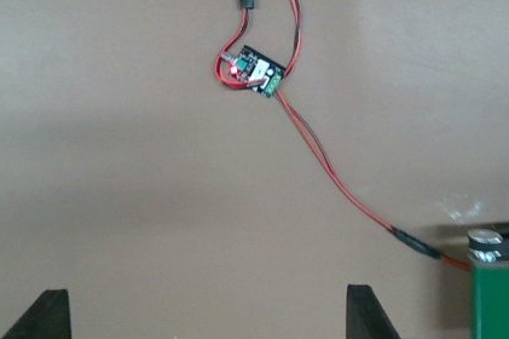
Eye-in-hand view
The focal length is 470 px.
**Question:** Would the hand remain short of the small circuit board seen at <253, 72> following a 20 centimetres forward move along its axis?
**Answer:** yes

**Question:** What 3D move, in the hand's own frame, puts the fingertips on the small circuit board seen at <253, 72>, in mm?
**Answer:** 22 millimetres right / 83 millimetres up / 320 millimetres forward.

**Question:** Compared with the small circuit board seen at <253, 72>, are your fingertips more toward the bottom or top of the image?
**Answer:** Bottom.

